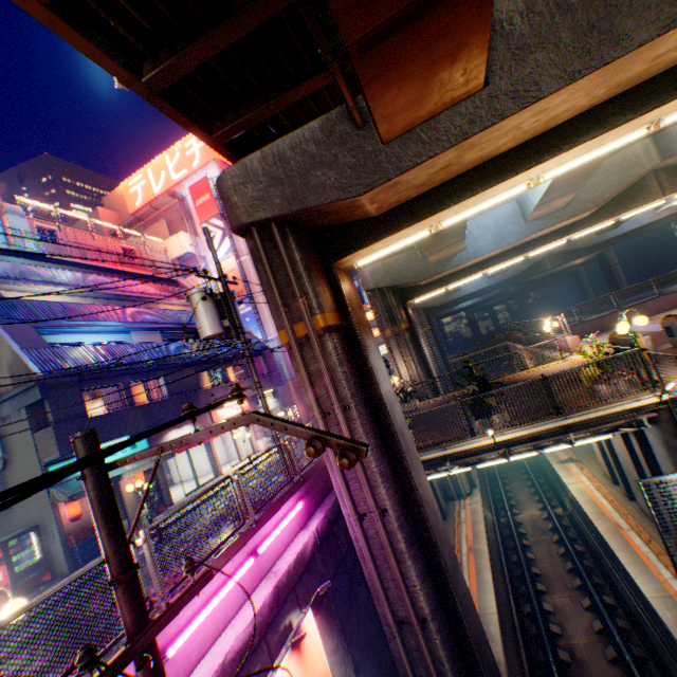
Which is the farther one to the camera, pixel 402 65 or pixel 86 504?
pixel 86 504

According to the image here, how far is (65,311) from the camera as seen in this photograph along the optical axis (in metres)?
17.4

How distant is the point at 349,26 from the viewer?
446 cm

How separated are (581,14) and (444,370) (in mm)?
38272

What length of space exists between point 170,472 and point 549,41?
28998 millimetres

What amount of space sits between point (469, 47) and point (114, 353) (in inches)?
722

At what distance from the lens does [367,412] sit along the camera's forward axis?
8391 mm

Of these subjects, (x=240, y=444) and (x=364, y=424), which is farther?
(x=240, y=444)

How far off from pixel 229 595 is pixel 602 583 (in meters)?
14.4

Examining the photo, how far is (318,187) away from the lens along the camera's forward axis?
7.60 meters

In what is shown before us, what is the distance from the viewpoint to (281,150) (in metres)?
7.87

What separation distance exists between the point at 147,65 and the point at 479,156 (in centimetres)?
660

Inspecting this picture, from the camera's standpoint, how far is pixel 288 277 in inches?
326

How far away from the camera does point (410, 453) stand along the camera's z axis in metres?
9.20

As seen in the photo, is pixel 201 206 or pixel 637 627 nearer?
pixel 637 627

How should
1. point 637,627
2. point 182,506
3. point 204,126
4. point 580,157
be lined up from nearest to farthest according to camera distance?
point 182,506, point 204,126, point 580,157, point 637,627

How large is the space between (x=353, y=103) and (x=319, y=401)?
641 cm

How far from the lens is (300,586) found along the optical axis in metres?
7.37

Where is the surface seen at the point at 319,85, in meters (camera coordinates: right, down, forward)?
(-0.37, -5.07, 6.77)

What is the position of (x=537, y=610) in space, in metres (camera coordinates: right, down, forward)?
(7.22, 9.86, 12.25)

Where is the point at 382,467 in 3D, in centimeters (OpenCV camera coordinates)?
(105, 307, 809)

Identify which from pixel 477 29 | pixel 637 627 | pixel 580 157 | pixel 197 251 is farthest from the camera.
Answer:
pixel 197 251

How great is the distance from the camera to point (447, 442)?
1126cm
